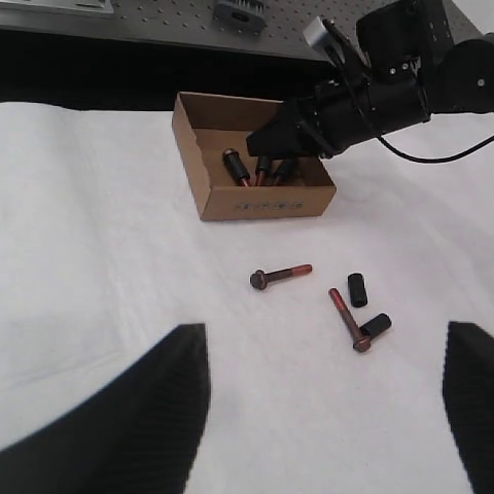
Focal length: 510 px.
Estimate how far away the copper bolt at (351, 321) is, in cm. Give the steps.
Real size: about 7.3 cm
Edges: (337, 289), (365, 350)
Size in the image = sqrt((365 - 337)^2 + (350 - 289)^2) = 67 px
Depth = focal length * real size / size in the image = 510 * 7.3 / 67 = 55.6 cm
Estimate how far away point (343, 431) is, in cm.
46.2
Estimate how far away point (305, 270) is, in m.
0.552
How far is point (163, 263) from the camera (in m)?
0.499
